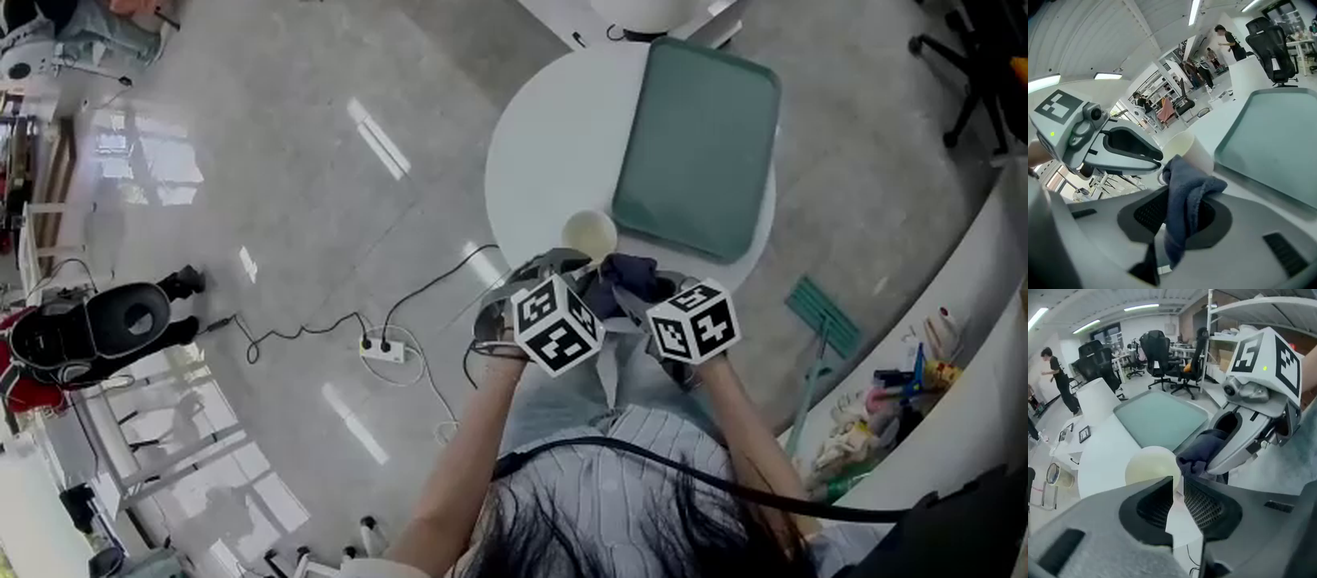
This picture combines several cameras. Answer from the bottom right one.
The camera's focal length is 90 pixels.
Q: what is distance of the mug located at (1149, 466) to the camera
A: Approx. 13.0cm.
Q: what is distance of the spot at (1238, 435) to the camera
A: Approx. 9.3cm.
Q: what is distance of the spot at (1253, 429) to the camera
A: Approx. 7.8cm.
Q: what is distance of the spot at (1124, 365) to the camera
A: Approx. 247.5cm.
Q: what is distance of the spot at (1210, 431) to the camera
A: Approx. 13.4cm.
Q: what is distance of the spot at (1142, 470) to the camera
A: Approx. 13.0cm.
